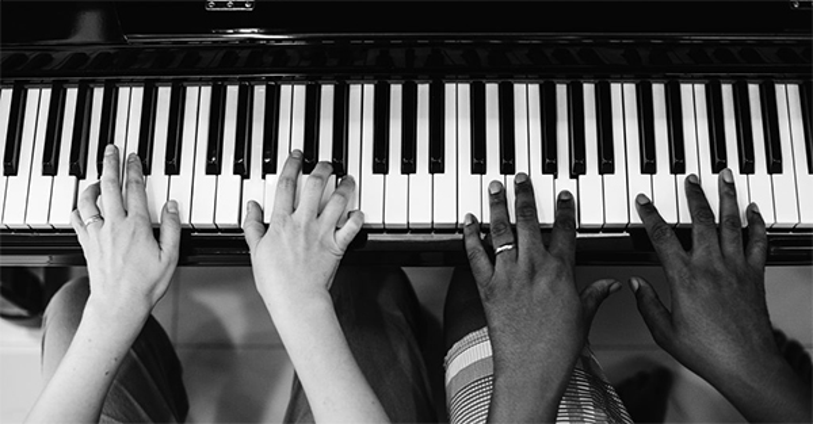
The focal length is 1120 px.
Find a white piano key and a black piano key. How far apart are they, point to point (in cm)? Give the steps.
White piano key: pixel (621, 168), depth ~ 114.0 cm
Black piano key: pixel (576, 128), depth ~ 115.1 cm
Difference in the image plane ~ 6.1 cm
Depth difference = 115.1 - 114.0 = 1.1 cm
Distance = sqrt(difference in the image plane**2 + depth difference**2) = sqrt(6.1**2 + 1.1**2) = 6.2 cm
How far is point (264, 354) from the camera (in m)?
1.509
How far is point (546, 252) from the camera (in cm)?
111.7
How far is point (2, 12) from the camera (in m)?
1.138
